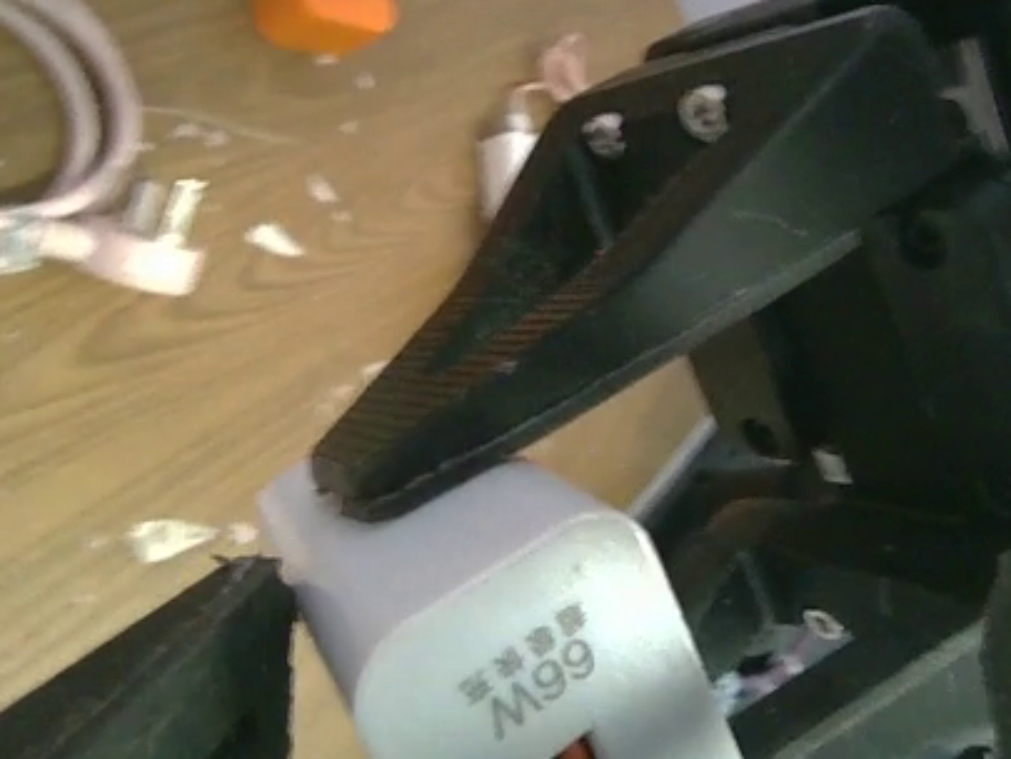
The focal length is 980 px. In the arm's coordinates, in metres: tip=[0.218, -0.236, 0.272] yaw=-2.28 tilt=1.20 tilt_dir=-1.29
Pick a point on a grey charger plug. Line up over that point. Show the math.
Grey charger plug: at (498, 630)
Where the gripper would land: (638, 611)
Offset right in the picture ≈ -0.019 m
Offset up in the picture ≈ -0.003 m
Picture right, in the arm's axes = (cos(yaw), sin(yaw)) = (cos(-2.28), sin(-2.28)) = (-0.651, -0.759)
Picture up, in the arm's axes = (-sin(yaw), cos(yaw)) = (0.759, -0.651)
Move = offset right * picture right + offset up * picture up = -0.019 * (-0.651, -0.759) + (-0.003) * (0.759, -0.651) = (0.010, 0.016) m
Target = tip + move = (0.218, -0.236) + (0.010, 0.016) = (0.228, -0.220) m
Distance to move = sqrt(0.010^2 + 0.016^2) = 0.019 m
Lined up already (within 0.02 m)? 0.019 < 0.02, so yes
